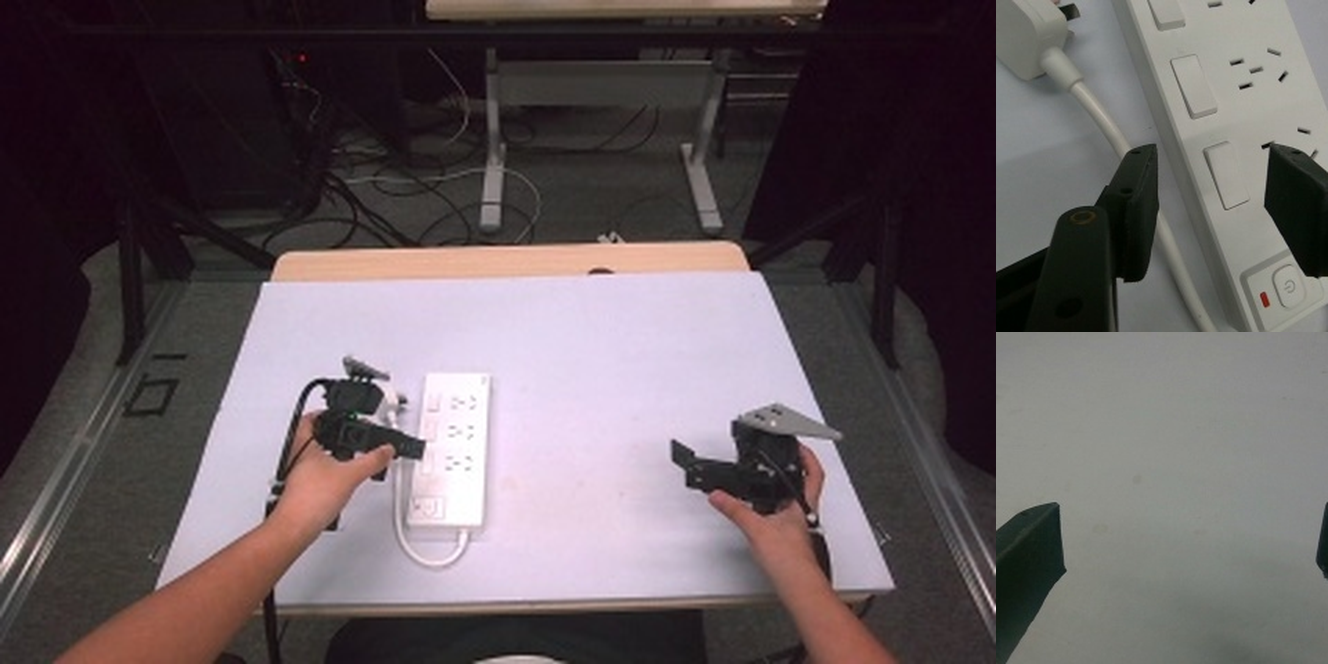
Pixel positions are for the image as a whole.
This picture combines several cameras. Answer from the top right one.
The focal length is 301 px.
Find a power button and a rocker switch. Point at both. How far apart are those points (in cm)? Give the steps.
Power button: at (1288, 286), depth ≈ 13.6 cm
Rocker switch: at (1226, 173), depth ≈ 13.7 cm
Offset in the image plane ≈ 5.9 cm
Depth offset = 13.7 - 13.6 = 0.1 cm
Total distance = √(offset in the image plane² + depth offset²) = √(5.9² + 0.1²) = 5.9 cm
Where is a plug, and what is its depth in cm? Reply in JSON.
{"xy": [1020, 35], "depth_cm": 11.8}
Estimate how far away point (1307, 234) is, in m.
0.082
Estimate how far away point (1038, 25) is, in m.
0.113
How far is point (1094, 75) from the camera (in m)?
0.152
